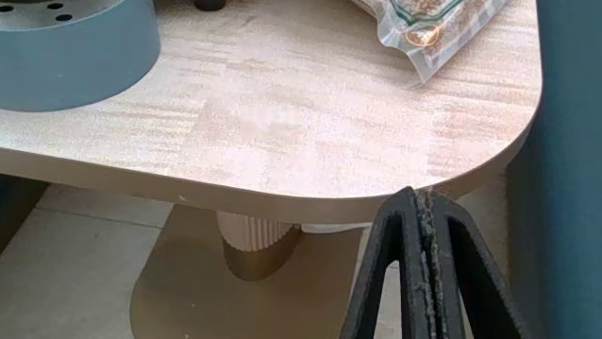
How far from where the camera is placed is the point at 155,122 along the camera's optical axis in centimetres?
35.2

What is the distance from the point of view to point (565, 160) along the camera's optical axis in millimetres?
797

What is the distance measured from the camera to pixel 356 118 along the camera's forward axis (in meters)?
0.357

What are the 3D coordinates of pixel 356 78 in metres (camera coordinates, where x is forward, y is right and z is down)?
(0.385, 0.035, -0.055)

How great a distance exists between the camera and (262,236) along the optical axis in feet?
3.431

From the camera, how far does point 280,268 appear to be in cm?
112.9

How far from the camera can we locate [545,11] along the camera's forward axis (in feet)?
3.451

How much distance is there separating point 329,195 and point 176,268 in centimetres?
87.6

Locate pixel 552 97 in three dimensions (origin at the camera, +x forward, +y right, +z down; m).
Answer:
(0.891, 0.376, -0.107)

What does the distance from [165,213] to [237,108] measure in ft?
3.047

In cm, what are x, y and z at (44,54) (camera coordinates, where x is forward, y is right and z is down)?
(33.5, -12.9, -5.7)

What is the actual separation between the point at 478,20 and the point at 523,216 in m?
0.528

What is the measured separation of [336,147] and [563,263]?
1.557ft

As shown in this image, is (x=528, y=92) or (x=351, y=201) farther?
(x=528, y=92)

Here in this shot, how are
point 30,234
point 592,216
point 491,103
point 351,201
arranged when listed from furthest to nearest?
1. point 30,234
2. point 592,216
3. point 491,103
4. point 351,201

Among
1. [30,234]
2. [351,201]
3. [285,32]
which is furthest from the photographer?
[30,234]

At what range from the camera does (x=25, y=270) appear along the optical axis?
3.783 feet

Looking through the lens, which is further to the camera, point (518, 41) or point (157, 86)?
point (518, 41)

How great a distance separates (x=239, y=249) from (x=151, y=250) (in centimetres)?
20.1

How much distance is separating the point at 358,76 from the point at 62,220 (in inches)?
39.30

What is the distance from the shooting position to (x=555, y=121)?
858 millimetres

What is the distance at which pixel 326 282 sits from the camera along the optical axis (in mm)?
1106

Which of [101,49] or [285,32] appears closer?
[101,49]
